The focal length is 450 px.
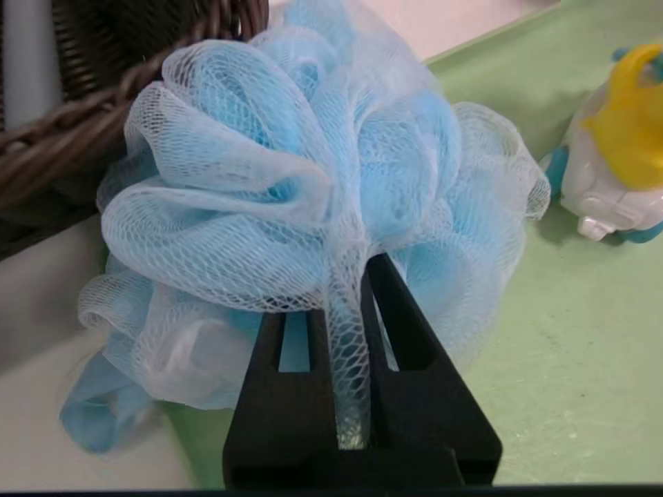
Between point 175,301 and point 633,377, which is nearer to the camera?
point 175,301

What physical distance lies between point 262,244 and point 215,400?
0.210 feet

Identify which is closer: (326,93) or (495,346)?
(326,93)

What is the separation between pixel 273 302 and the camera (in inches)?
5.23

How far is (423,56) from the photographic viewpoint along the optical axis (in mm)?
249

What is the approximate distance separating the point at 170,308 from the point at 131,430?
0.063 meters

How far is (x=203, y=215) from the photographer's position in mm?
136

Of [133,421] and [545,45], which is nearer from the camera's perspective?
[133,421]

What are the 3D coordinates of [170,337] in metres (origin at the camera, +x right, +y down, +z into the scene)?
(-0.053, 0.029, 0.142)

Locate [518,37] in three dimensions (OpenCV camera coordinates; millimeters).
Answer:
(103, -118, 256)

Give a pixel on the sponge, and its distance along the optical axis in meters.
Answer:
[295,166], 0.132 meters

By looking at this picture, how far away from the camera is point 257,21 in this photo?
131 mm

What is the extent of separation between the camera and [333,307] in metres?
0.132

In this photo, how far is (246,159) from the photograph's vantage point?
132 millimetres

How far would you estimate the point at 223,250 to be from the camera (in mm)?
131

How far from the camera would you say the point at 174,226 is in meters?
0.134

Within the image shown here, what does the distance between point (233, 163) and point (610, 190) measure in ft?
0.519

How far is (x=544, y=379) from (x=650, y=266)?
0.264 feet
